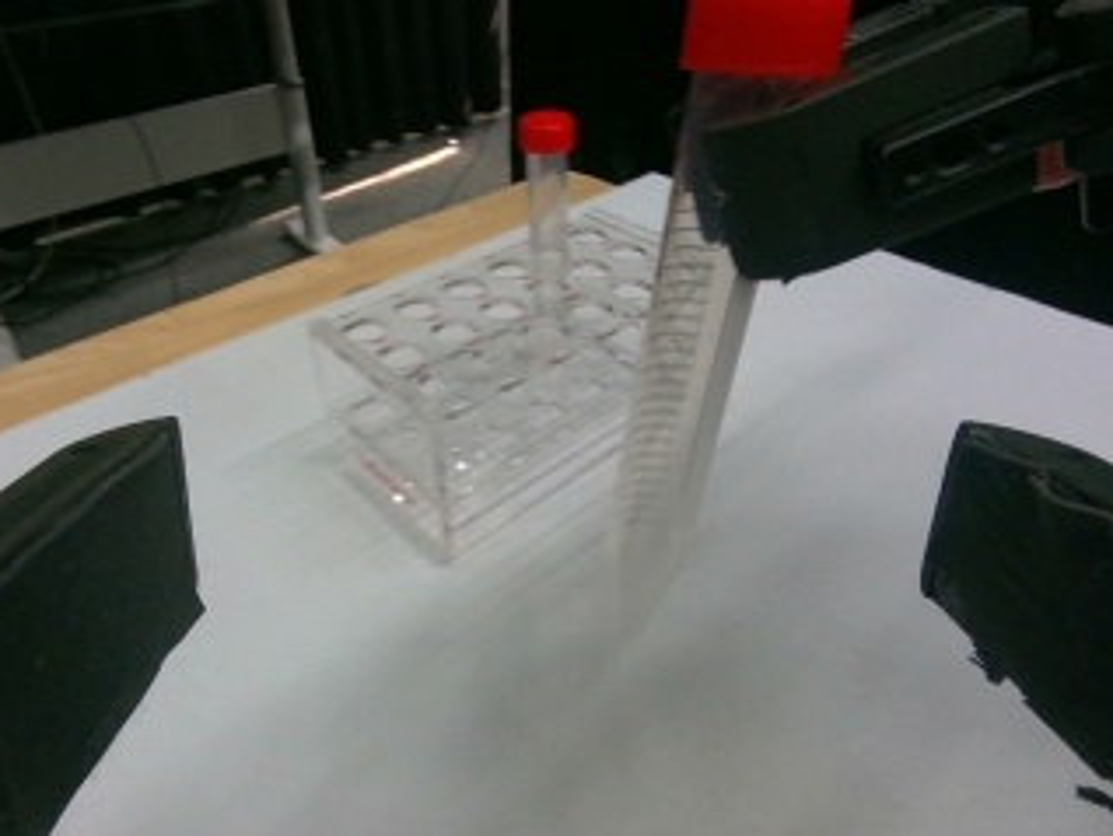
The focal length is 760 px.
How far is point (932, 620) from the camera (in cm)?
26.2
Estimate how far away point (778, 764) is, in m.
0.225
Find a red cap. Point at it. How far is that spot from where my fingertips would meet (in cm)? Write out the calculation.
Where the fingertips would meet: at (551, 472), depth: about 11.4 cm
Red cap: at (771, 40), depth: about 10.2 cm
Forward = object depth - fingertip depth = 10.2 - 11.4 = -1.2 cm
Right of the fingertips: about 2.9 cm
Down from the fingertips: about -5.9 cm
Distance = sqrt(forward^2 + right^2 + down^2) = sqrt((-1.2)^2 + 2.9^2 + (-5.9)^2) = 6.7 cm
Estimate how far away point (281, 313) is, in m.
0.479
